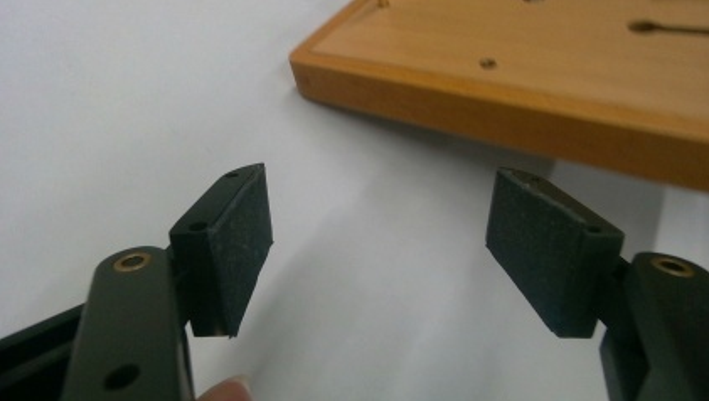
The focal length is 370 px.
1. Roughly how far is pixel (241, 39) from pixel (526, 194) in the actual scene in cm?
Around 17.1 cm.
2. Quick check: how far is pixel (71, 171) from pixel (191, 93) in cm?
Somewhere around 6.0 cm.
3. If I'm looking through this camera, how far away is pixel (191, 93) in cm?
Estimated at 17.3 cm.
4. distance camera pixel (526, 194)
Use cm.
Roughly 8.5 cm from the viewpoint.
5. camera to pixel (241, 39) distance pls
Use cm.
Around 19.5 cm.
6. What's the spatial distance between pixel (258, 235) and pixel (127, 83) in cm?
Estimated: 12.7 cm.
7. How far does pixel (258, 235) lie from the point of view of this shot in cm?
Approximately 9.7 cm.
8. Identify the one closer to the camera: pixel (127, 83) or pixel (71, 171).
The nearer one is pixel (71, 171).
